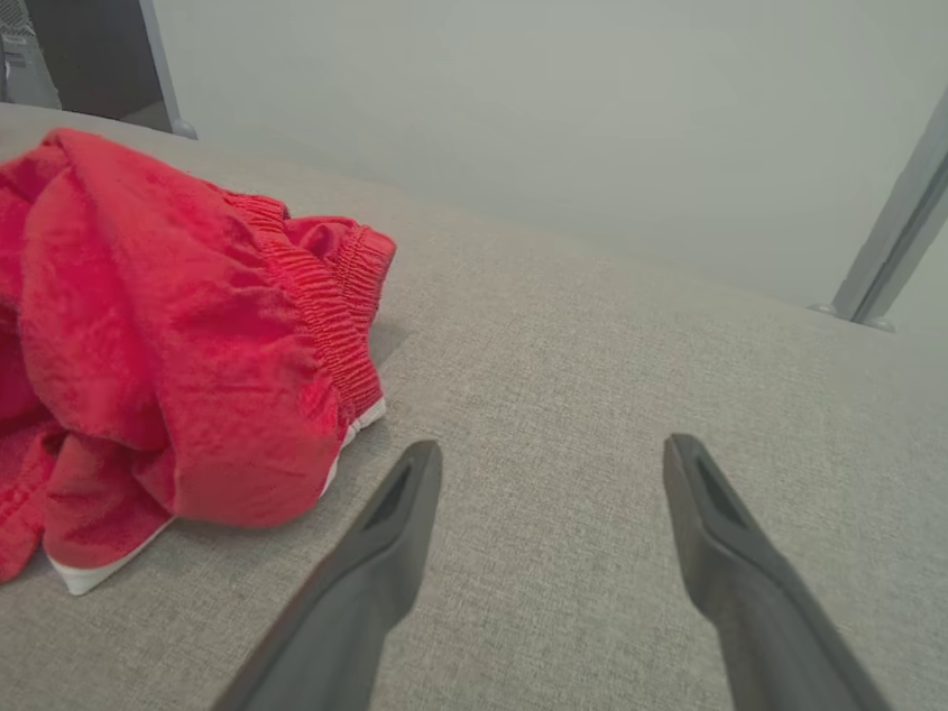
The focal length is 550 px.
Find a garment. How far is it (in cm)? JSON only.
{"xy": [85, 350], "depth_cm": 14.1}
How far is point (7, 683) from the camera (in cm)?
15.4
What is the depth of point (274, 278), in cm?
18.1
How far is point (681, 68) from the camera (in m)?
0.58
